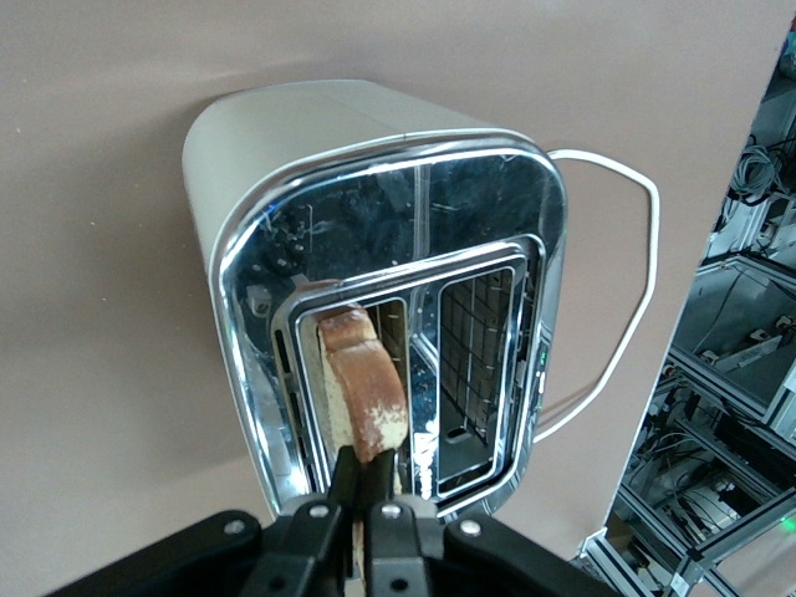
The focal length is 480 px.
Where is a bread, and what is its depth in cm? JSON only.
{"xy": [368, 413], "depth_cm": 15.4}
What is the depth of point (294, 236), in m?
0.156
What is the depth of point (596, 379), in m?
0.624
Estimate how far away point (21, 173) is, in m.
0.263
